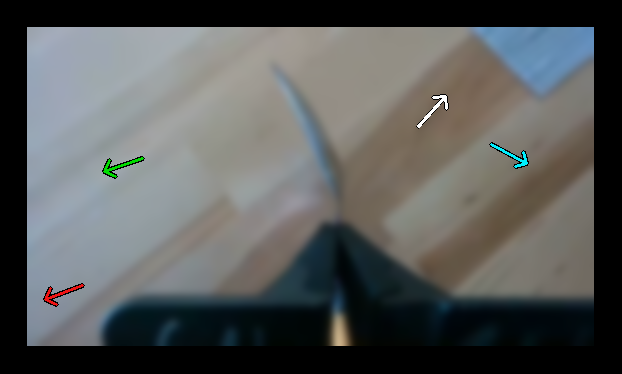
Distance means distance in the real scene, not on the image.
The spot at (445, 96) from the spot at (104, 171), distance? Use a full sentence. The Euclidean distance from the spot at (445, 96) to the spot at (104, 171) measures 6.7 inches.
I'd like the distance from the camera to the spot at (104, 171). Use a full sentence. The distance between the camera and the spot at (104, 171) comes out to 5.3 inches.
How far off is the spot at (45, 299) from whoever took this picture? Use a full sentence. The depth of the spot at (45, 299) is 5.0 inches.
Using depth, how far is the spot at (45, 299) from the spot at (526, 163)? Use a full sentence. Between the spot at (45, 299) and the spot at (526, 163), the distance is 9.1 inches.
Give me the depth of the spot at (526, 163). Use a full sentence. Along the camera's viewing axis, the spot at (526, 163) is 5.4 inches out.
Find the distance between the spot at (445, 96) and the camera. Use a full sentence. The distance between the camera and the spot at (445, 96) comes out to 5.6 inches.
